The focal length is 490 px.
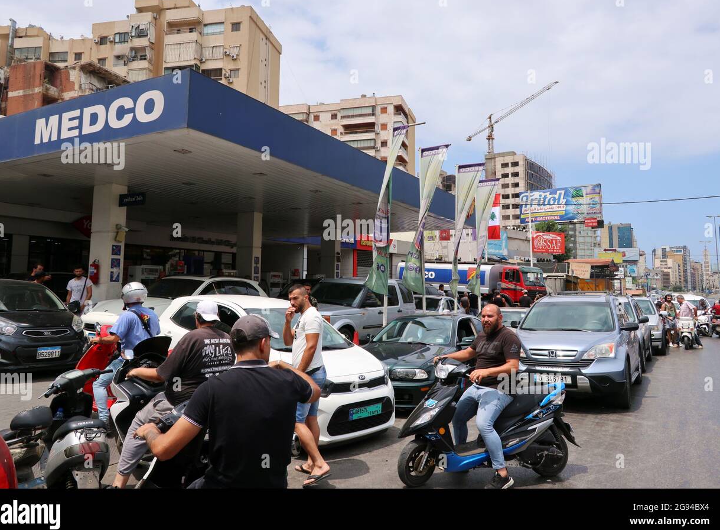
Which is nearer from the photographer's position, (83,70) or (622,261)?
(83,70)

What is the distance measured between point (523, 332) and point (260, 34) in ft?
195

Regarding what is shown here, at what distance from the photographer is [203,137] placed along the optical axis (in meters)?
9.23

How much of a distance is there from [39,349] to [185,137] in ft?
14.8

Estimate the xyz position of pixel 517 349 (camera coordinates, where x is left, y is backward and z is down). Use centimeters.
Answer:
(-147, -459, 79)

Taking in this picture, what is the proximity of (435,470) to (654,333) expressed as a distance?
13338 mm

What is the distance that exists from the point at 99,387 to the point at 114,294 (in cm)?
945

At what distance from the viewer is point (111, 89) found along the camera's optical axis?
32.2 feet

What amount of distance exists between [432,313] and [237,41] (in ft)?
182

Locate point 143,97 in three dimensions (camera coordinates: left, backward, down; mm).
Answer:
(4094, -9143, -3171)

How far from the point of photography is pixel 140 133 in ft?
30.1

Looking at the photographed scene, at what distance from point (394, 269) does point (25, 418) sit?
34.9 meters

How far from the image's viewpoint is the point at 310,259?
1390 inches

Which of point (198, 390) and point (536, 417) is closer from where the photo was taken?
point (198, 390)

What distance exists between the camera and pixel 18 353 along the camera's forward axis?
791 centimetres

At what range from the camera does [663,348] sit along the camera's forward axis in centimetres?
1529

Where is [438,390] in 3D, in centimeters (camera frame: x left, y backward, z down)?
(-73, -454, 116)

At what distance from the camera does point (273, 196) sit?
15.4m

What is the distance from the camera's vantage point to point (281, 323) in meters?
6.62

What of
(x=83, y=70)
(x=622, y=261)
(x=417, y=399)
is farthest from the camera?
(x=622, y=261)

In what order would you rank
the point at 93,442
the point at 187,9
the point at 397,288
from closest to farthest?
the point at 93,442 → the point at 397,288 → the point at 187,9

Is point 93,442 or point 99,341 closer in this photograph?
point 93,442

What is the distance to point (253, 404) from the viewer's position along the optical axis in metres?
2.36
